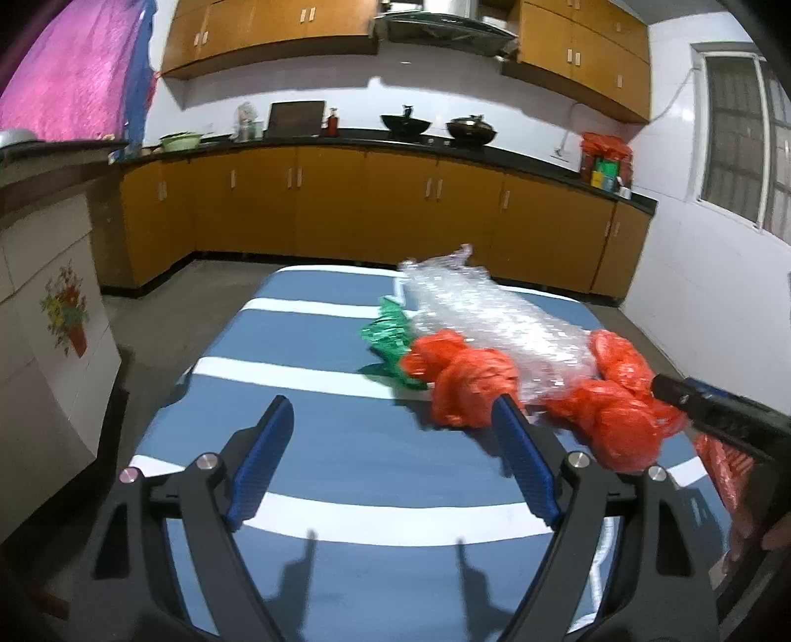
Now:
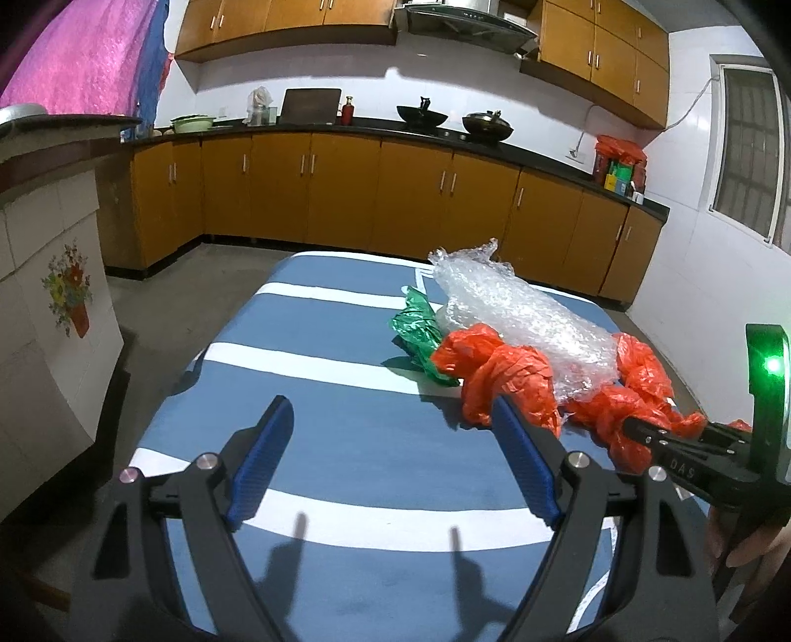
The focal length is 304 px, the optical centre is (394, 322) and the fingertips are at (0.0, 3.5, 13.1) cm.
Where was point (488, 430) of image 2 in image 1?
[460, 431]
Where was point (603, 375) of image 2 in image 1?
[574, 372]
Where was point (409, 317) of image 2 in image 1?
[380, 326]
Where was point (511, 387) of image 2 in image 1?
[475, 388]
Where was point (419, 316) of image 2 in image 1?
[391, 324]
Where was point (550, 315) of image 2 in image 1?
[518, 316]
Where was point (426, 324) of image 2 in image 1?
[398, 331]
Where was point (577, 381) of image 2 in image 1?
[547, 380]
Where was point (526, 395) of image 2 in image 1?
[490, 396]
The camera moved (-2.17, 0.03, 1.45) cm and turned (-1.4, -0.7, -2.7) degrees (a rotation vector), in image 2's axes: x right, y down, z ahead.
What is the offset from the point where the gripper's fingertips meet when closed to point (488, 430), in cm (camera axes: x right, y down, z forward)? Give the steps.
Match in image 1: (460, 431)
Lens distortion: too large to triangulate
Estimated depth ≈ 21.8 cm
Right of the camera ≈ 7.3 cm
Down from the camera ≈ 8.4 cm
From the fingertips = (right, down, depth) - fingertips = (7.3, 8.4, 21.8) - (0.0, 3.5, 13.1) = (7.3, 4.9, 8.7) cm
Between the fingers? no
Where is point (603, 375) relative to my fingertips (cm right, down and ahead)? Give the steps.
Match in image 1: (574, 372)
Lens distortion: too large to triangulate
Estimated depth ≈ 21.0 cm
Right of the camera ≈ 17.7 cm
Down from the camera ≈ 4.4 cm
From the fingertips = (right, down, depth) - fingertips = (17.7, 4.4, 21.0) - (0.0, 3.5, 13.1) = (17.7, 0.9, 7.9) cm
Between the fingers? no
